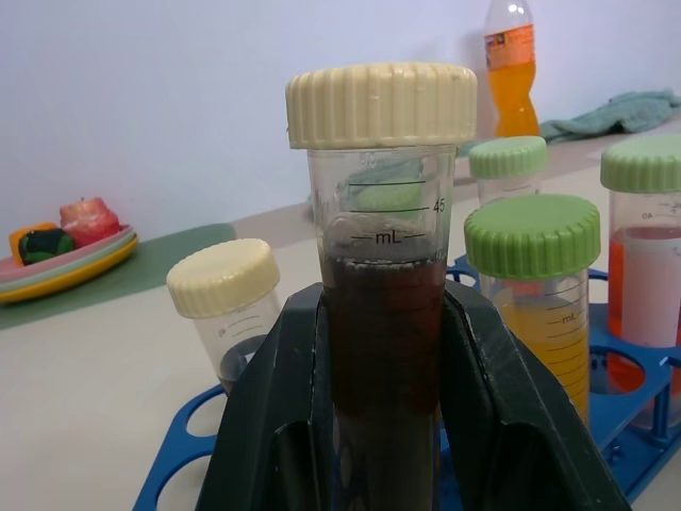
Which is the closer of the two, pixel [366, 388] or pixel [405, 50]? pixel [366, 388]
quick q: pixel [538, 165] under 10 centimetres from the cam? no
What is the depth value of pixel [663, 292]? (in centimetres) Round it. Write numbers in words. fifteen centimetres
